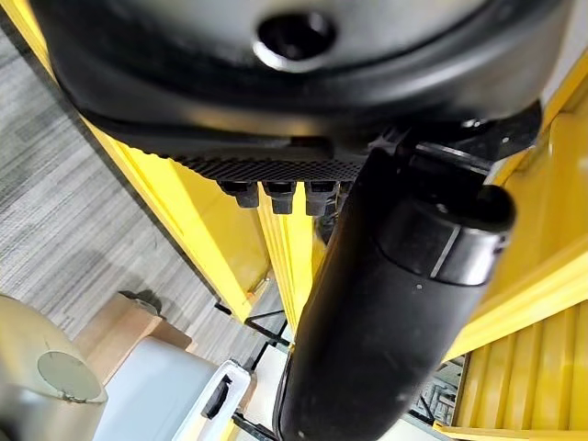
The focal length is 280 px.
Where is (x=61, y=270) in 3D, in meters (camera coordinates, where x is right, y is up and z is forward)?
(-0.676, -0.108, 0.766)

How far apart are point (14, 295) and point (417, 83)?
3.256 feet

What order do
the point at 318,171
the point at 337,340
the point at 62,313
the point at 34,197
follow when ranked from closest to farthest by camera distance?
the point at 337,340, the point at 318,171, the point at 34,197, the point at 62,313

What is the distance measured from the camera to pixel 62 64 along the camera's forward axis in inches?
1.97

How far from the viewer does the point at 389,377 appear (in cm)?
6.6

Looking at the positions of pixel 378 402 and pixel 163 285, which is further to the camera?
pixel 163 285

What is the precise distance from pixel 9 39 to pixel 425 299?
0.862 metres

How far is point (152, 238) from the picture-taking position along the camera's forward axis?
1.008 meters

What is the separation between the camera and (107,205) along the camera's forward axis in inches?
32.23

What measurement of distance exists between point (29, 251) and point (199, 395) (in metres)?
0.577

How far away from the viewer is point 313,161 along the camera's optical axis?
0.075 metres

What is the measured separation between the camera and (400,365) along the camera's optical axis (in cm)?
6.5

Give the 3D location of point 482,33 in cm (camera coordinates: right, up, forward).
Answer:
(2.6, 2.9, 4.0)

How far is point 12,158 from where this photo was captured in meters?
0.596

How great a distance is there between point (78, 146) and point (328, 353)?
897 mm

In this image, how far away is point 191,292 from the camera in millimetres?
1329

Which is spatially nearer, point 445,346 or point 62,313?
point 445,346

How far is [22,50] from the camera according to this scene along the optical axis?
1.812ft

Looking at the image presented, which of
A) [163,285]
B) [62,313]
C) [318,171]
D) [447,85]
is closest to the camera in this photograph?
[447,85]

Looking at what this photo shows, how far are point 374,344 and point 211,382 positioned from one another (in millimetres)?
912

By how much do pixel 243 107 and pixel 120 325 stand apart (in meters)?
1.067

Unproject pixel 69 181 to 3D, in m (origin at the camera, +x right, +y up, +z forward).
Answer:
(-0.607, 0.127, 0.711)

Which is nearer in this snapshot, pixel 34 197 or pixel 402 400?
pixel 402 400
